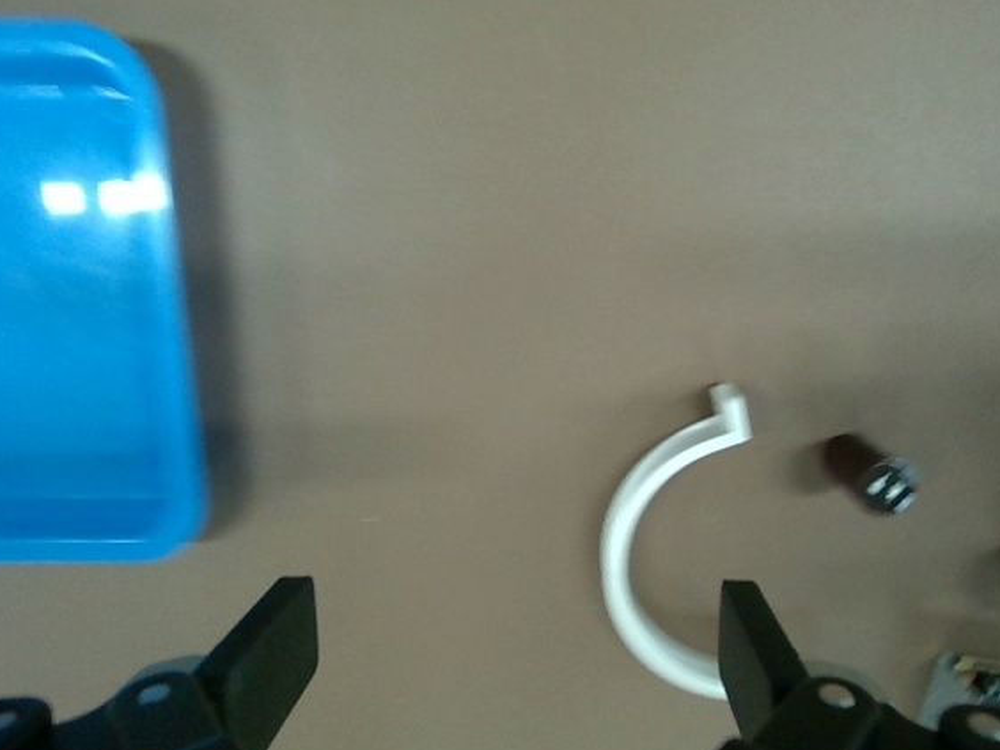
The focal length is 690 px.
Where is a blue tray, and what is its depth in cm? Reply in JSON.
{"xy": [96, 458], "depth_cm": 36.9}
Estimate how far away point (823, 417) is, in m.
0.372
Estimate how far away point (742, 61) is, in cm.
33.5
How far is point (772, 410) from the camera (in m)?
0.370
